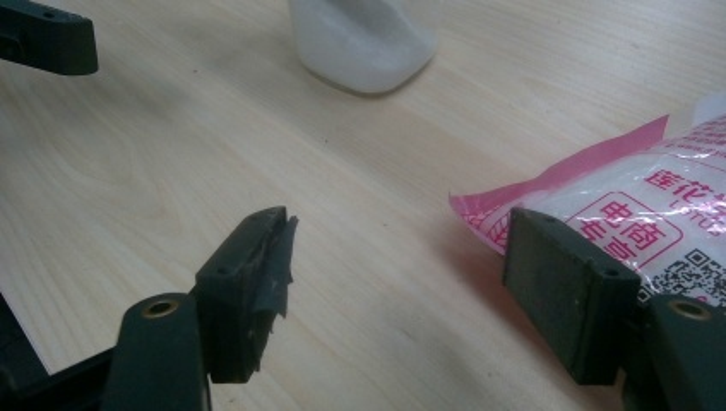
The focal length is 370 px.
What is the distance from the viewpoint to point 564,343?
7.1 cm

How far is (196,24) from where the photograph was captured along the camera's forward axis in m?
0.27

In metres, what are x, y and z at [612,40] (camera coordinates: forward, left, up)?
(0.238, -0.161, 0.107)

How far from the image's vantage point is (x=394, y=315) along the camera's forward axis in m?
0.14

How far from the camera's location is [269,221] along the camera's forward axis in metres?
0.09

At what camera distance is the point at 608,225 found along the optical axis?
4.57 inches

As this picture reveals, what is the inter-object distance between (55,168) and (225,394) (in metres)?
0.15

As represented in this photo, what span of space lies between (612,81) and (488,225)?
0.483 ft

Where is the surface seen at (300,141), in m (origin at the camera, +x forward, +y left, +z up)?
(0.196, 0.033, 0.034)

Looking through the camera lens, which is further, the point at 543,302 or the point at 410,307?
the point at 410,307

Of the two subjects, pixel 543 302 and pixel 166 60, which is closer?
pixel 543 302

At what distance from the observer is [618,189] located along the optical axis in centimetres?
12.1

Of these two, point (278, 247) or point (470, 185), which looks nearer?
point (278, 247)

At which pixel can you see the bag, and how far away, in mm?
(632, 187), 119 mm

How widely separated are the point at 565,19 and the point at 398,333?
243 millimetres

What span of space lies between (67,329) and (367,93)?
17.4 cm

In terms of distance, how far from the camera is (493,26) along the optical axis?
0.822ft

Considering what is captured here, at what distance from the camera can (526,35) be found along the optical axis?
0.798 ft
